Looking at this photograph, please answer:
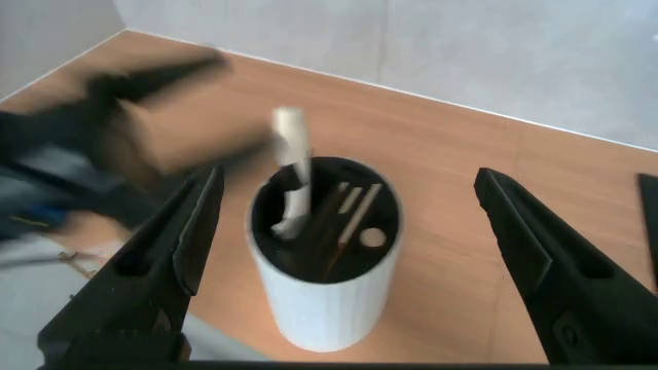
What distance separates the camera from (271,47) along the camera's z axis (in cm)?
83.0

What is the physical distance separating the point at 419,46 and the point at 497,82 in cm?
16.5

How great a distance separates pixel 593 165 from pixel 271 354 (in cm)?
66.6

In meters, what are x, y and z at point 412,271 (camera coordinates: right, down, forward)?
(0.127, 0.130, 0.498)

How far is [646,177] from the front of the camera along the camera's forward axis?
605mm

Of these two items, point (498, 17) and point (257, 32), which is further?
point (257, 32)

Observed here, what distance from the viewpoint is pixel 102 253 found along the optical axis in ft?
1.774

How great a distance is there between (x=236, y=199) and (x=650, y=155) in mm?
764

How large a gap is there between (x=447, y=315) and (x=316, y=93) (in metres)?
0.558

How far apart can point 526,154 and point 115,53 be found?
3.544 feet

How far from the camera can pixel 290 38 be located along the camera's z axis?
786 mm

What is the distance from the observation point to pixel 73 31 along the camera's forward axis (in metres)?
0.840

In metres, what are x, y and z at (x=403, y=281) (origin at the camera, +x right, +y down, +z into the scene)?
(0.112, 0.141, 0.489)

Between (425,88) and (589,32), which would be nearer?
(589,32)

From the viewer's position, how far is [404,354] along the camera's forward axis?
42.4cm

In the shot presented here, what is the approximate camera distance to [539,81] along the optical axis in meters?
0.614

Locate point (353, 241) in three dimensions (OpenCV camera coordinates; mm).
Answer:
(24, 53, 312)

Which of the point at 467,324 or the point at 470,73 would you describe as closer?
the point at 467,324

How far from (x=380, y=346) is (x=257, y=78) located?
2.241 feet

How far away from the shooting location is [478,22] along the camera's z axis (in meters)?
0.590

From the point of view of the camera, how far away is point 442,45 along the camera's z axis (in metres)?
0.645
